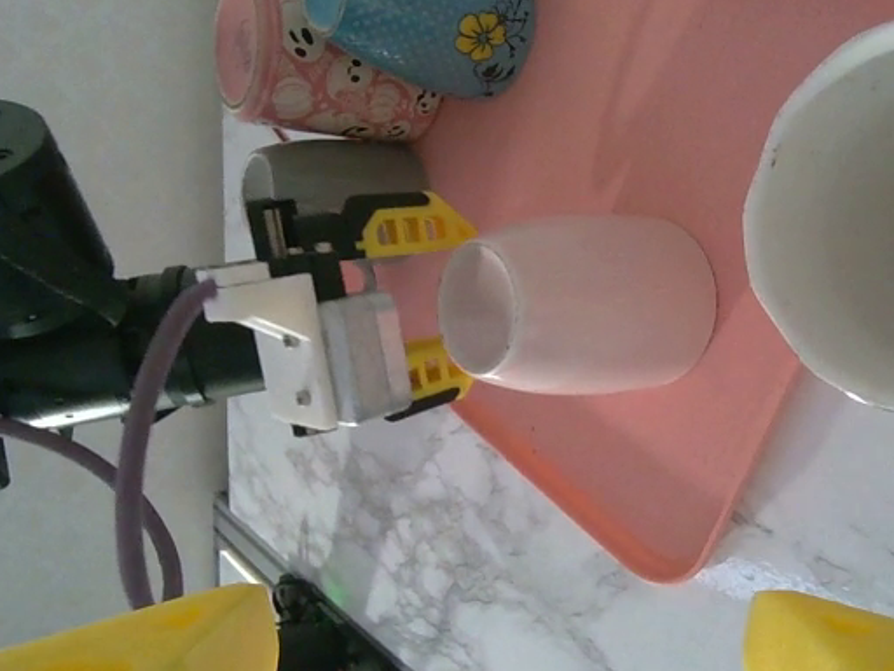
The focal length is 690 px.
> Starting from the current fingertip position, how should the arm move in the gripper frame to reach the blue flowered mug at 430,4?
Reaching the blue flowered mug at 430,4 means the fingers travel 4.1 cm to the left, 8.8 cm up and 30.5 cm forward.
